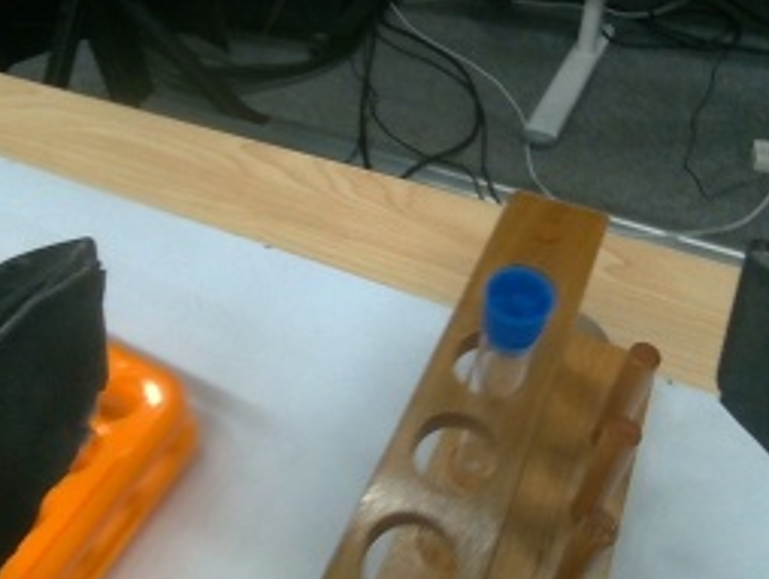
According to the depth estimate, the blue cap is 15.7 cm from the camera.
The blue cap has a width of 1.6 cm.
